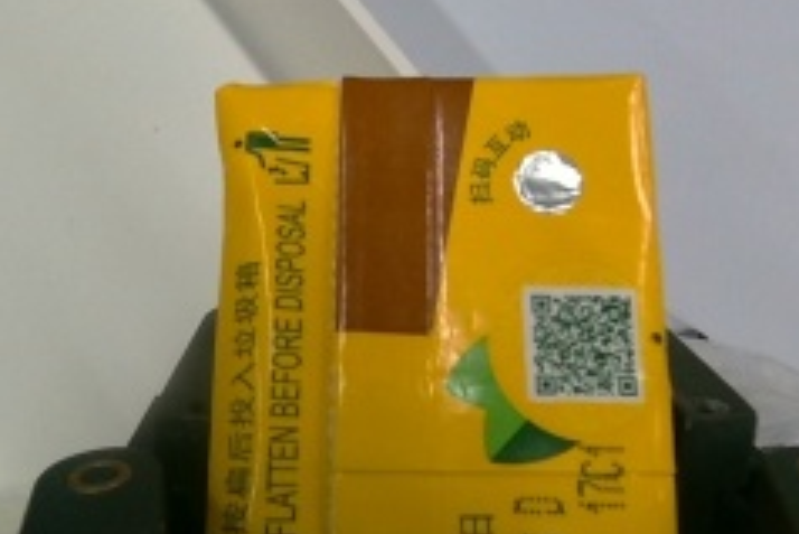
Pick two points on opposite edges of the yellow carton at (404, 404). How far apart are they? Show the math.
Physical span ≈ 4.5 cm
Endpoints: (216, 404), (669, 404)
Span in pixels = 669 - 216 = 453 px
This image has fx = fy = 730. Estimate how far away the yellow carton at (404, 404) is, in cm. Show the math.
Depth = focal length · physical span / span in pixels = 730 · 4.5 / 453 = 7.3 cm
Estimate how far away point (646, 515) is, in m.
0.069
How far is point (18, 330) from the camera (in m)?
0.273
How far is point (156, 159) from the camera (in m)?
0.286
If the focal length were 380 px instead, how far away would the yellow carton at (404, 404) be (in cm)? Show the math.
Depth = focal length · physical span / span in pixels = 380 · 4.5 / 453 = 3.8 cm
